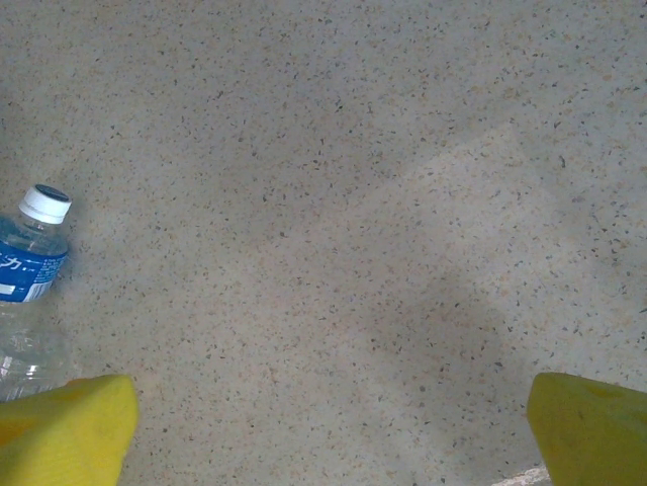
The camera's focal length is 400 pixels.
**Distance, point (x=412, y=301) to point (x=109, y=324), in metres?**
0.253m

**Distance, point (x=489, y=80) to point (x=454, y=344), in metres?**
0.176m

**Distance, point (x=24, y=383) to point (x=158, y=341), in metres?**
0.095m

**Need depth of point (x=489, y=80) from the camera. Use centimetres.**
26.1cm

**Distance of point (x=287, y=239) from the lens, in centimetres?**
29.3cm

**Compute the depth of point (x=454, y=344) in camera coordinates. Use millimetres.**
255mm

